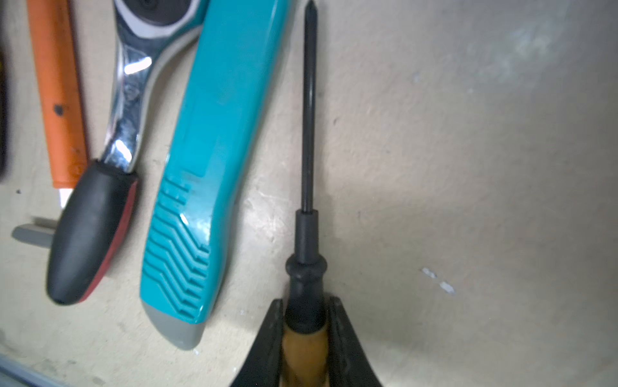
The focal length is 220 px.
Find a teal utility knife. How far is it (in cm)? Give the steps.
Location: (185, 253)
Edge pixels: (168, 157), (241, 176)
Size in the image = √((241 − 168)² + (176 − 157)²) = 75 px
Physical size ≈ 2.6 cm
Depth = focal length × physical size ÷ size in the image = 220 × 2.6 ÷ 75 = 7.6 cm
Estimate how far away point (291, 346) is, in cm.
7.8
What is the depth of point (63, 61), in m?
0.085
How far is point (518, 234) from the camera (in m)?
0.078
